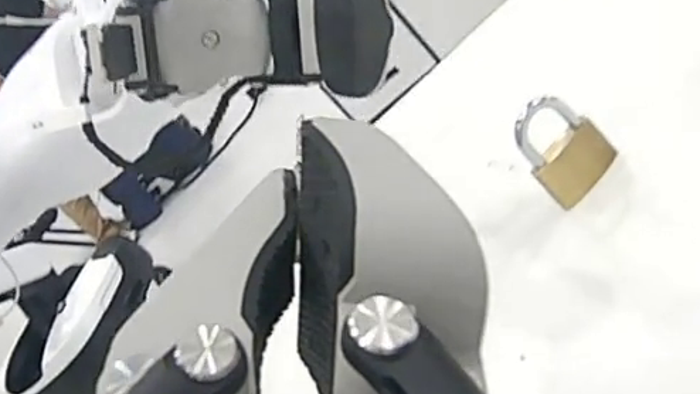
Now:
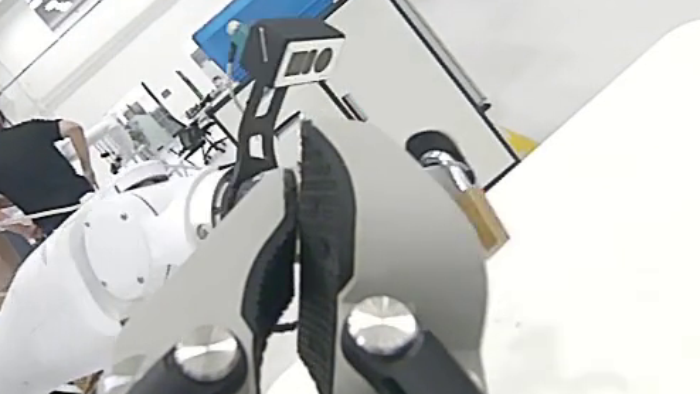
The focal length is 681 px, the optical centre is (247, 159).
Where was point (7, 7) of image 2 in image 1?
out of view
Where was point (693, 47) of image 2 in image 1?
out of view
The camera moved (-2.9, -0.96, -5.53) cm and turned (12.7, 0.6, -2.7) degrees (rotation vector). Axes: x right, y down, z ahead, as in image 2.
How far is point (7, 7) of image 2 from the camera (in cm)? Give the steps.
In image 1: out of view, so can't triangulate
Depth by eye ≈ 614.4 cm
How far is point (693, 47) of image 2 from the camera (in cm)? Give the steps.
In image 1: out of view, so can't triangulate
Depth by eye ≈ 61.4 cm
